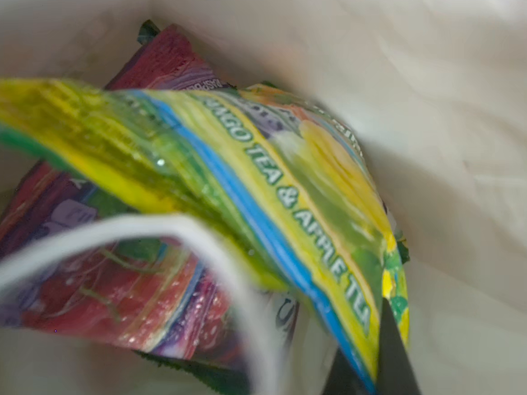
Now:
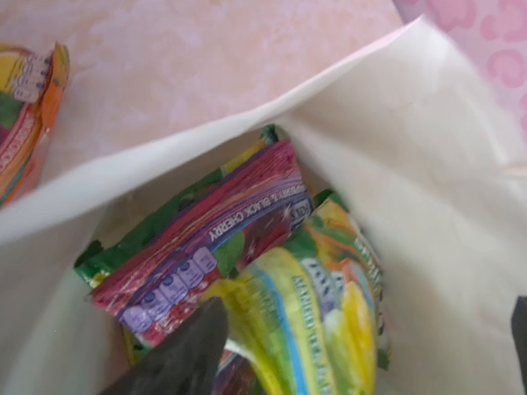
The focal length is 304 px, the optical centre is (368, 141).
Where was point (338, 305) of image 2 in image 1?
moved
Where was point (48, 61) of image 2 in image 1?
out of view
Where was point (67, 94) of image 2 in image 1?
out of view
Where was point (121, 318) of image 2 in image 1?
moved
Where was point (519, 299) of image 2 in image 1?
moved
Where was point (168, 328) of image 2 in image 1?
moved
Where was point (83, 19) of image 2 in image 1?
out of view
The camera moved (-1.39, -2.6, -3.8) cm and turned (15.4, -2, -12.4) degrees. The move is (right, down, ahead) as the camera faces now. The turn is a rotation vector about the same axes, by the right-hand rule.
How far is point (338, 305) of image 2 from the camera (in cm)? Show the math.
In image 1: it moved, so can't triangulate
Estimated depth ≈ 14.7 cm
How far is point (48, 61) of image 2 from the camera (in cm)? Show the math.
In image 1: out of view, so can't triangulate
Estimated depth ≈ 21.6 cm
